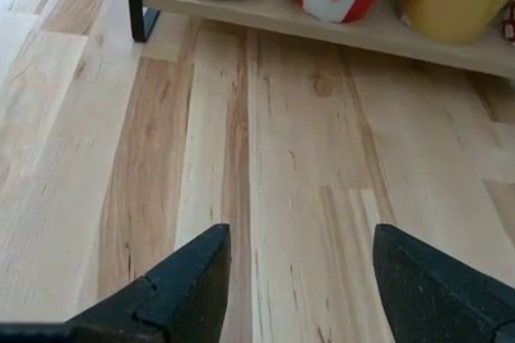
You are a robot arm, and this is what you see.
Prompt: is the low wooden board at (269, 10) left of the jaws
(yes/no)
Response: Yes

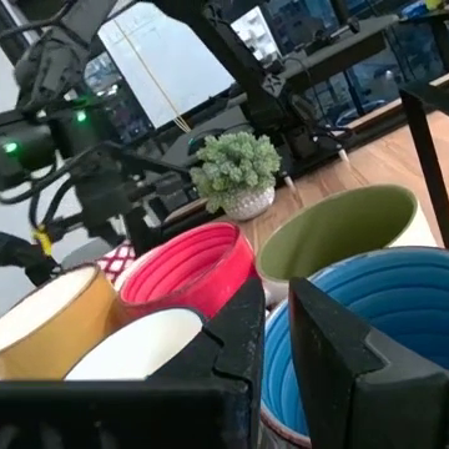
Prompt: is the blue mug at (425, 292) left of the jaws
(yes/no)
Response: No

